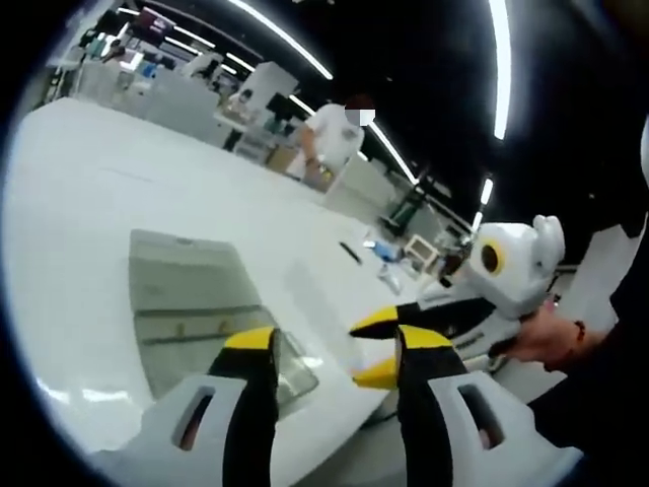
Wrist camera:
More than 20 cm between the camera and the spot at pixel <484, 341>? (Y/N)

N

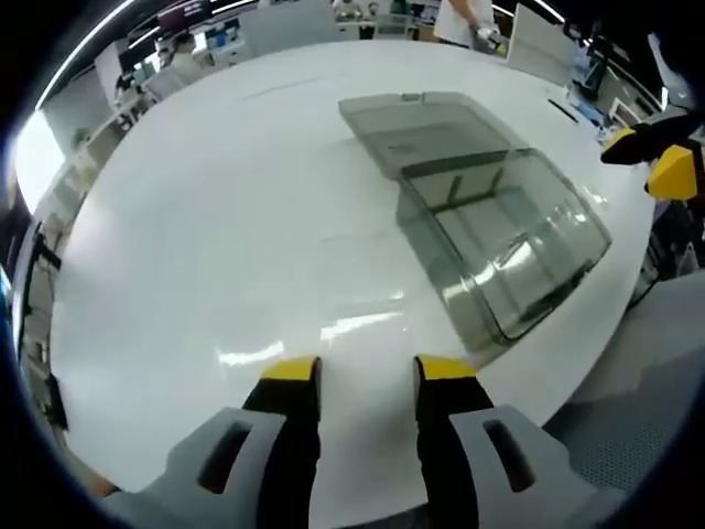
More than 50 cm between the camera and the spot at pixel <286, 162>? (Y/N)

N

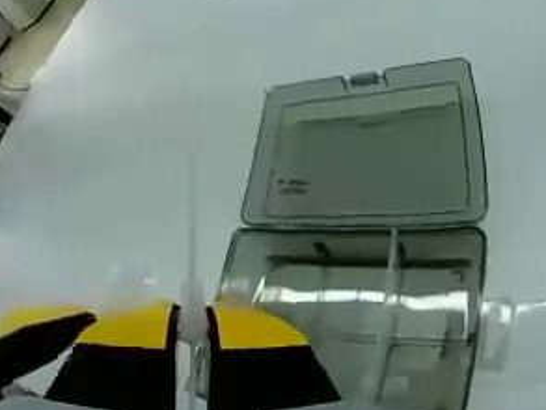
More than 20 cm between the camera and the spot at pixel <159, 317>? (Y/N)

N

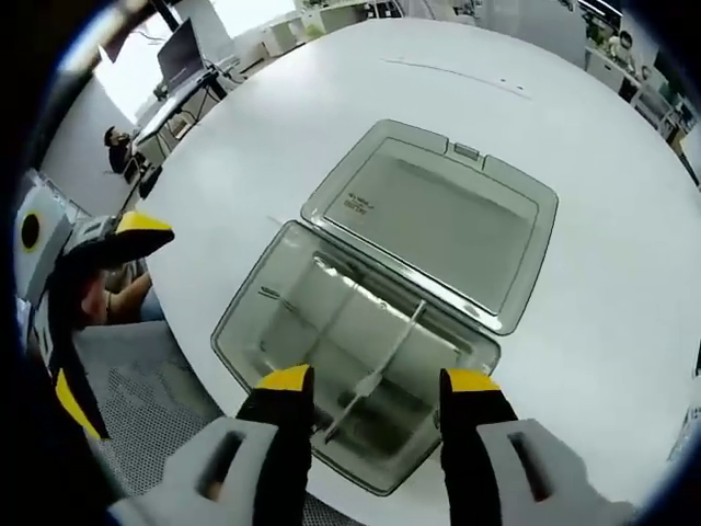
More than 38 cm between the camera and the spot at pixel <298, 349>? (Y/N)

N

